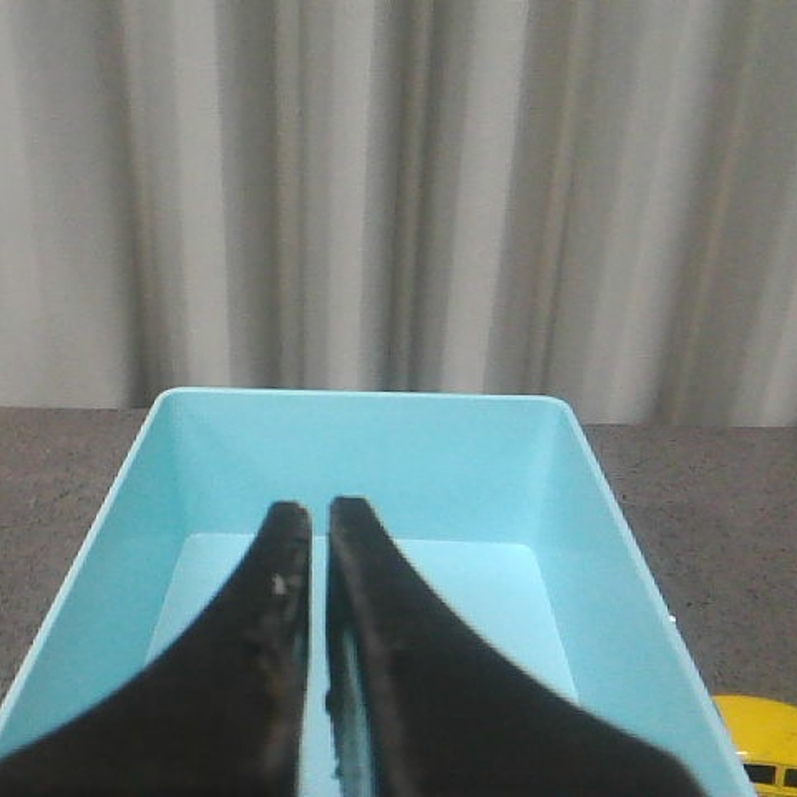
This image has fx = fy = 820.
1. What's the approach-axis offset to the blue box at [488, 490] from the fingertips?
I'd say 343 mm.
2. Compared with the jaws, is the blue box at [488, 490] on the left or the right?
Hmm, right.
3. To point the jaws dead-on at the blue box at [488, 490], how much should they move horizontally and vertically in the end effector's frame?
It's 109 mm right and 175 mm down.
